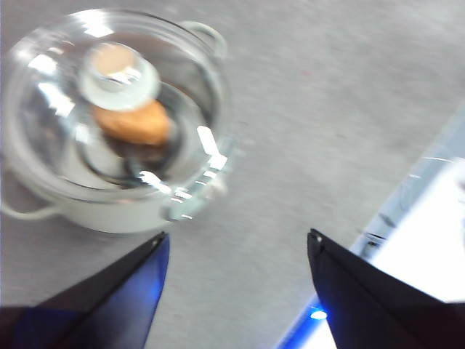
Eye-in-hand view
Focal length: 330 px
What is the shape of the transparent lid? The transparent lid is round.
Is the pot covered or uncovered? It is covered.
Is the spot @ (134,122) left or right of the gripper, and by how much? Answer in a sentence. In the left-right direction, the spot @ (134,122) is displaced from the claw by 4.7 in left.
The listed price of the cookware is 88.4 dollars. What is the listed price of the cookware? 88.4 dollars.
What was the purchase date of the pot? The photo cannot show that.
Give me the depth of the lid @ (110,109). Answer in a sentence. From where the picture was taken, the lid @ (110,109) is about 12.5 in away.
